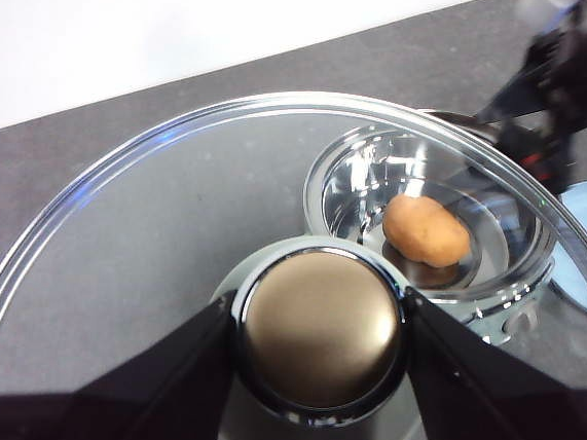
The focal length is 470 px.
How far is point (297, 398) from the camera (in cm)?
10.0
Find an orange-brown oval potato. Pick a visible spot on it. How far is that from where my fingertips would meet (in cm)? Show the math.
Where the fingertips would meet: pixel (323, 321), depth ~ 12.3 cm
Orange-brown oval potato: pixel (428, 234), depth ~ 46.8 cm
Ahead = object depth - fingertip depth = 46.8 - 12.3 = 34.5 cm
Right of the fingertips ~ 10.7 cm
Down from the fingertips ~ -0.4 cm
Total distance = sqrt(ahead**2 + right**2 + down**2) = sqrt(34.5**2 + 10.7**2 + (-0.4)**2) = 36.1 cm
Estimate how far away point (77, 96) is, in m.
0.783
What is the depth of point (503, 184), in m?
0.196
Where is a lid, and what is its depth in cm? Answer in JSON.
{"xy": [131, 250], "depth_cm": 53.9}
